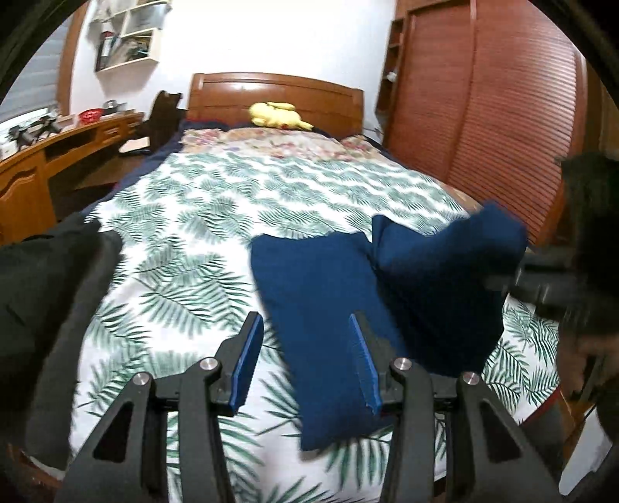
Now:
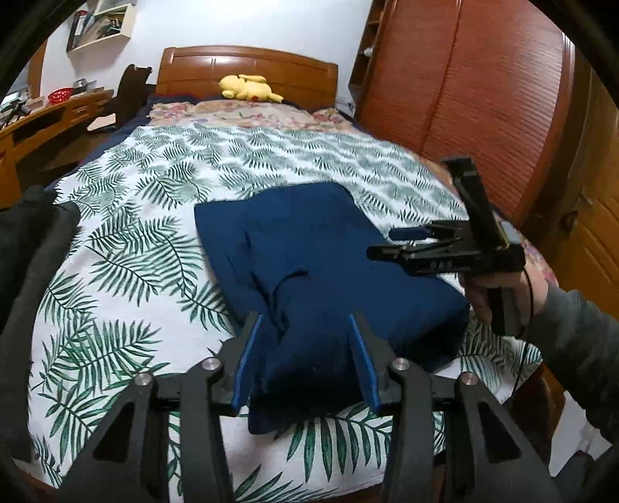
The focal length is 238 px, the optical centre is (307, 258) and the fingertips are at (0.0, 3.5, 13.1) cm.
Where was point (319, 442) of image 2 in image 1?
[354, 459]
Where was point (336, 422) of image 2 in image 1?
[369, 442]
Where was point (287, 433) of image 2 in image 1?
[327, 450]
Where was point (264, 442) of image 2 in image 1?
[308, 458]
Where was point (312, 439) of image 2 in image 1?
[348, 456]
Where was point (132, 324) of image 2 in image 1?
[186, 355]
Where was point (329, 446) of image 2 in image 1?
[362, 462]
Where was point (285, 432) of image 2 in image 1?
[325, 449]
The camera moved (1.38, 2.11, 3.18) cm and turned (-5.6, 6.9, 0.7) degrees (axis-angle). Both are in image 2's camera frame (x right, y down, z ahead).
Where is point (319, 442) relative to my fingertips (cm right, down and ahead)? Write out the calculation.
Same point in image 1: (354, 459)
Lens distortion: too large to triangulate
Depth ≈ 13.2 cm
Right of the camera ≈ 0.9 cm
Down from the camera ≈ 13.2 cm
Offset = (right, down, depth) - fingertips = (0.9, 13.2, 13.2) - (0.0, 3.5, 13.1) = (0.9, 9.7, 0.1) cm
Is that point where the fingertips would close? no
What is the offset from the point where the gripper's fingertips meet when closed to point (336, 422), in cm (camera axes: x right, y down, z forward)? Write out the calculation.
Same point in image 1: (369, 442)
Lens distortion: too large to triangulate
Depth ≈ 14.6 cm
Right of the camera ≈ 2.2 cm
Down from the camera ≈ 12.3 cm
Offset = (right, down, depth) - fingertips = (2.2, 12.3, 14.6) - (0.0, 3.5, 13.1) = (2.2, 8.8, 1.5) cm
Is that point where the fingertips would close? no
